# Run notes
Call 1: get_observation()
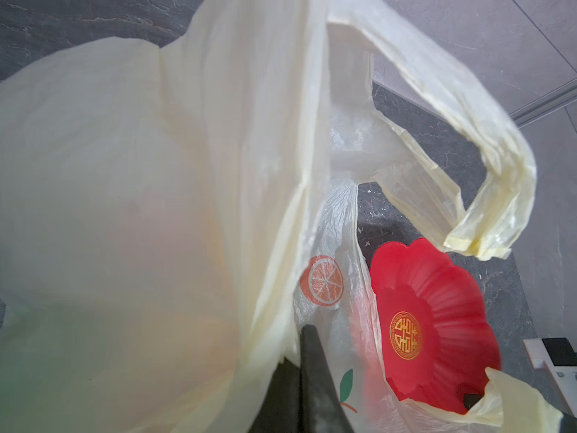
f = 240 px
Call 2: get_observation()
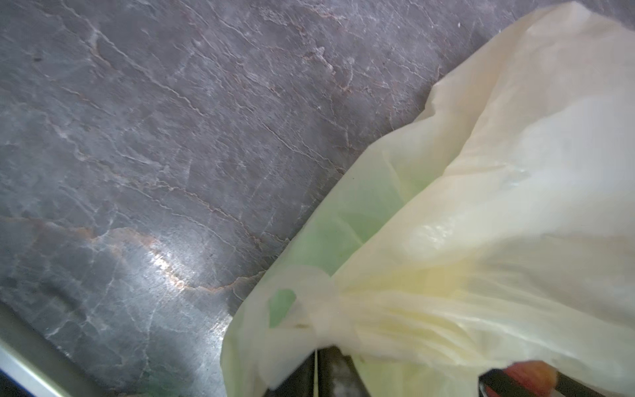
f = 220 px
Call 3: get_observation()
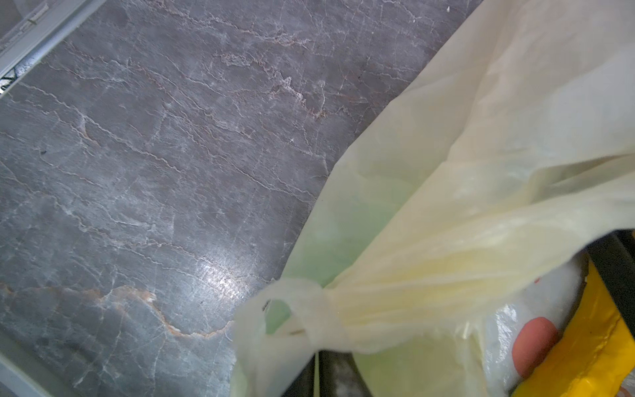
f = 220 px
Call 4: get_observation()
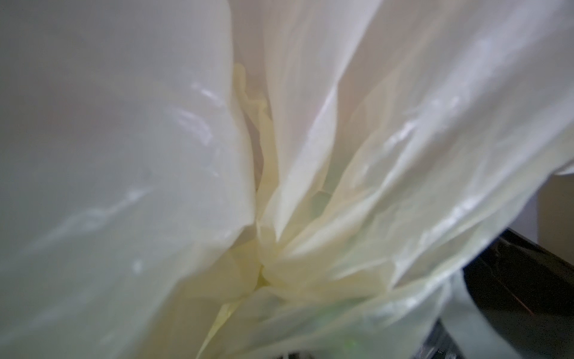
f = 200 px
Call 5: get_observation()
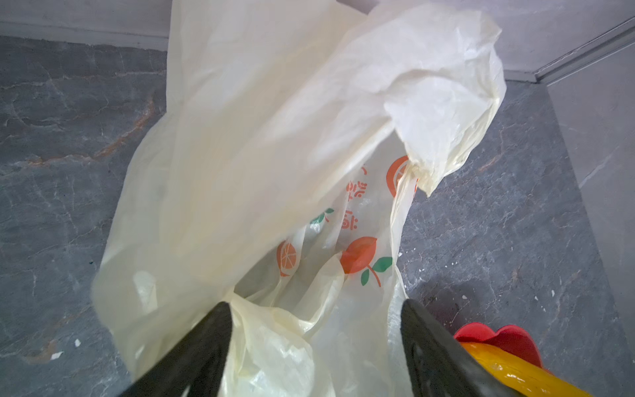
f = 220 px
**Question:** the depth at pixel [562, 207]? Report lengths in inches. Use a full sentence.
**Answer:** The distance from the camera to pixel [562, 207] comes out to 17.4 inches.

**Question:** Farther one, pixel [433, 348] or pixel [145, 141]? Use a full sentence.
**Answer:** Ranking pixel [433, 348] and pixel [145, 141] by depth, the farther comes out as pixel [145, 141].

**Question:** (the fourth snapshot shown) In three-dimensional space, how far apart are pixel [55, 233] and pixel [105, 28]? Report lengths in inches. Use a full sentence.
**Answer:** The direct distance between pixel [55, 233] and pixel [105, 28] works out to 5.5 inches.

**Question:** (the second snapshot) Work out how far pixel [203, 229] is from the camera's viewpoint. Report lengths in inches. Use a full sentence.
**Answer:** The distance from the camera to pixel [203, 229] is 5.5 inches.

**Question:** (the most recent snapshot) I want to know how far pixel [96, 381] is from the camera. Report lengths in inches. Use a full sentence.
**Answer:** Pixel [96, 381] lies at roughly 7.2 inches from the camera.

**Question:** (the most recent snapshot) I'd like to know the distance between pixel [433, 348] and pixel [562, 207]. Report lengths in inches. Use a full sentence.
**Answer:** The distance separating pixel [433, 348] and pixel [562, 207] is roughly 23.3 inches.

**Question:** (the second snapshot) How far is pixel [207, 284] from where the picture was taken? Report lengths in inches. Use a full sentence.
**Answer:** Pixel [207, 284] lies at roughly 5.4 inches from the camera.

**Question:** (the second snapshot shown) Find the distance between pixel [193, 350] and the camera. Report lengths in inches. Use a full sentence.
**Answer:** Measured from the camera, pixel [193, 350] is 5.3 inches away.

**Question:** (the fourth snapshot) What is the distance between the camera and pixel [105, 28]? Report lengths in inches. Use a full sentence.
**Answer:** Seen from the camera, pixel [105, 28] lies at a depth of 5.7 inches.

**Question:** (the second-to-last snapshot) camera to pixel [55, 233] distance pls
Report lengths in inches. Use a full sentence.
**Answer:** In camera coordinates, pixel [55, 233] has a depth of 5.4 inches.

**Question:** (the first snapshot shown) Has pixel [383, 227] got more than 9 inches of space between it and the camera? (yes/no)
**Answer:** Yes

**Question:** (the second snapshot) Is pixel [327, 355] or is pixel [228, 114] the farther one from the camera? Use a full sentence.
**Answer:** Ranking pixel [327, 355] and pixel [228, 114] by depth, the farther comes out as pixel [228, 114].

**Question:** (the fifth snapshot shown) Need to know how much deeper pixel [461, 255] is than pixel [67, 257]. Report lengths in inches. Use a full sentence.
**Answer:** Taking pixel [67, 257] as the reference, pixel [461, 255] is farther away by 5.7 inches.

